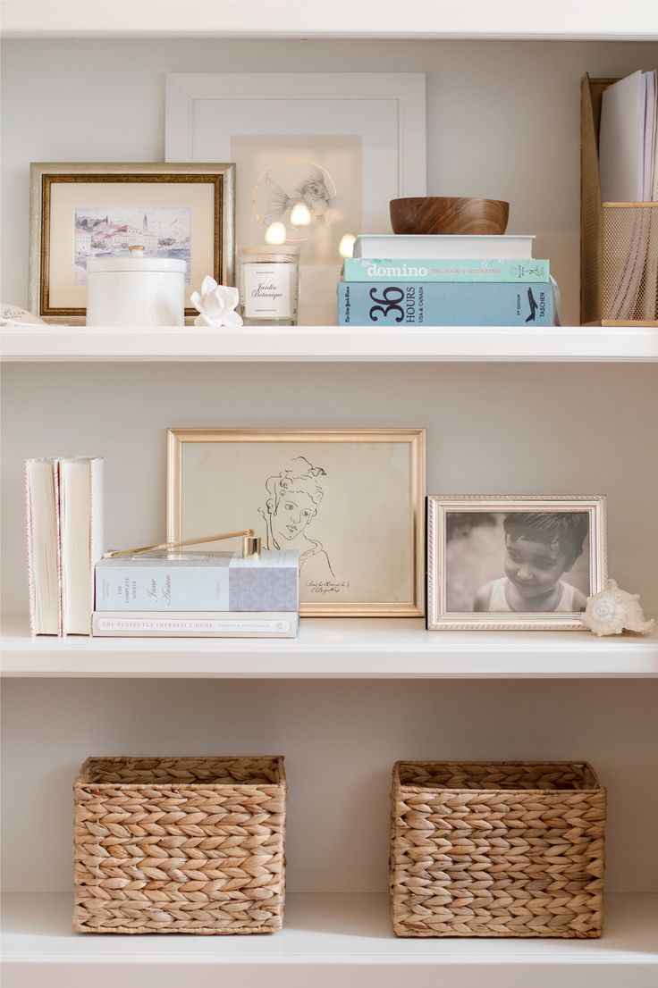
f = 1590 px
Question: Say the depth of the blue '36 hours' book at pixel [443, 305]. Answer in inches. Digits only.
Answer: 70.5

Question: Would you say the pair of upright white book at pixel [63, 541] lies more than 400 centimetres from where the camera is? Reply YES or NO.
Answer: NO

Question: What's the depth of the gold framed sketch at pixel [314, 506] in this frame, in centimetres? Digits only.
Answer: 199.8

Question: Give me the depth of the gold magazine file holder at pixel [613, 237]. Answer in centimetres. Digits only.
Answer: 179.6

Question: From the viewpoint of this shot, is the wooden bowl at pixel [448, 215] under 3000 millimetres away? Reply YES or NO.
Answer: YES

